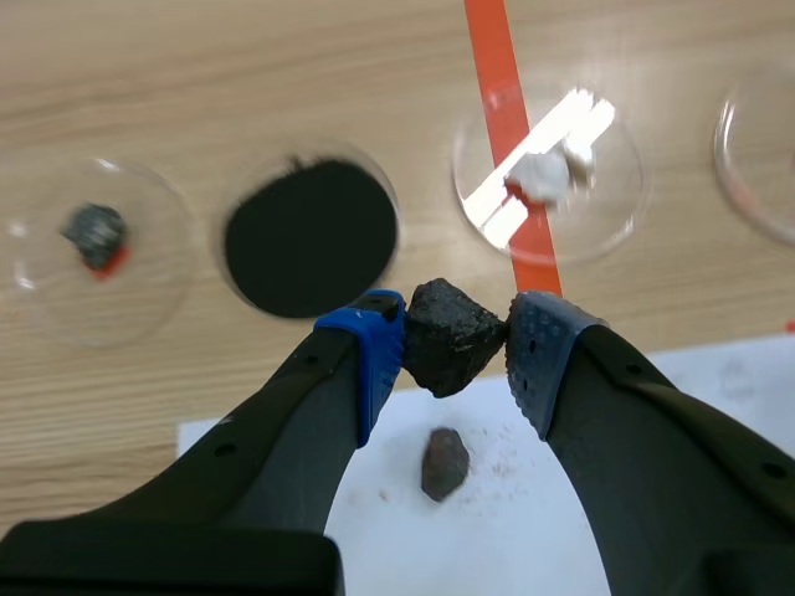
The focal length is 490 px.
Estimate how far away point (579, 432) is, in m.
0.111
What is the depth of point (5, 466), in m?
0.220
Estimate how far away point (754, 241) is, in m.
0.225
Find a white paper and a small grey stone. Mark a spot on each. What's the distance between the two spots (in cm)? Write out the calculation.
White paper: at (584, 546), depth ≈ 20.6 cm
Small grey stone: at (97, 232), depth ≈ 21.8 cm
Offset in the image plane ≈ 25.4 cm
Depth offset = 21.8 - 20.6 = 1.2 cm
Straight-line distance = √(offset in the image plane² + depth offset²) = √(25.4² + 1.2²) = 25.4 cm
